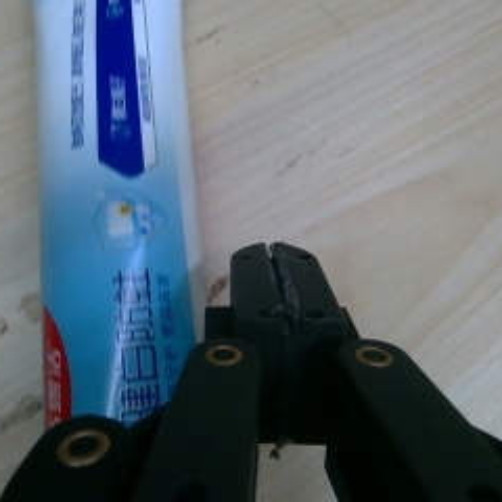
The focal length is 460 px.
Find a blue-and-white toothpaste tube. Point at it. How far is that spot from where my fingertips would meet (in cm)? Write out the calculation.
Where the fingertips would meet: at (268, 281), depth ≈ 11.4 cm
Blue-and-white toothpaste tube: at (124, 295), depth ≈ 10.9 cm
Ahead = object depth − fingertip depth = 10.9 − 11.4 = -0.5 cm
Right of the fingertips ≈ -3.5 cm
Down from the fingertips ≈ 0.3 cm
Straight-line distance = √(ahead² + right² + down²) = √((-0.5)² + (-3.5)² + 0.3²) = 3.5 cm
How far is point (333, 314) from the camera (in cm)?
8.0
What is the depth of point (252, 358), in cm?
7.1
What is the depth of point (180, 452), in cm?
5.3
